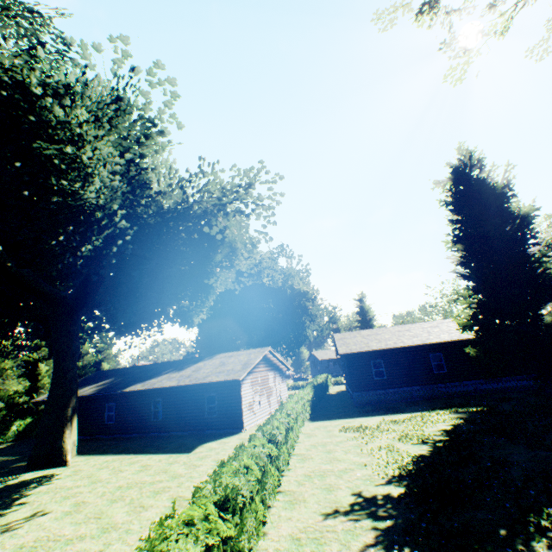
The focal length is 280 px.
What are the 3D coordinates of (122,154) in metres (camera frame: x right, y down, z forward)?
(-9.28, -7.35, 16.73)

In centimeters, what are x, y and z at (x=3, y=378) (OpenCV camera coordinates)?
(-2833, 1064, 2873)

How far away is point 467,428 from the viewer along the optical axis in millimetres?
14117

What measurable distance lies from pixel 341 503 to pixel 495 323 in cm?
2053

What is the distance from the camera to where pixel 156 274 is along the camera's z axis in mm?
17797

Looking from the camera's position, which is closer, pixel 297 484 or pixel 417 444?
pixel 297 484

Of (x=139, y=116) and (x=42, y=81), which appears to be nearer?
(x=42, y=81)

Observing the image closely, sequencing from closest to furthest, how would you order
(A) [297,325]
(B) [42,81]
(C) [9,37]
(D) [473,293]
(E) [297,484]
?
1. (E) [297,484]
2. (B) [42,81]
3. (C) [9,37]
4. (D) [473,293]
5. (A) [297,325]

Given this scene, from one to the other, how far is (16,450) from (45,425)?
9.60m

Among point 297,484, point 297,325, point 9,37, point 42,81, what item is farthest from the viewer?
point 297,325

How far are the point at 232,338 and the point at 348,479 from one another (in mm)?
34105

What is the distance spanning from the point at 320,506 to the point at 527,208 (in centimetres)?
2450

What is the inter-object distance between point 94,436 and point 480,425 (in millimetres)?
28163

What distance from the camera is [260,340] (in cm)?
4278

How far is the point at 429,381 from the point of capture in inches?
927

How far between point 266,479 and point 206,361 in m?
18.0

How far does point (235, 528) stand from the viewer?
544cm

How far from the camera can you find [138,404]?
74.9 feet

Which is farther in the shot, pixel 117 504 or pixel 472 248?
pixel 472 248

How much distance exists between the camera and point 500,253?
2028 centimetres

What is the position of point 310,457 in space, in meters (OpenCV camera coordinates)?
(1.55, 8.26, 12.55)

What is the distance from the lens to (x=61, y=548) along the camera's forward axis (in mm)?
7664

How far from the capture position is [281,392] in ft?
89.7
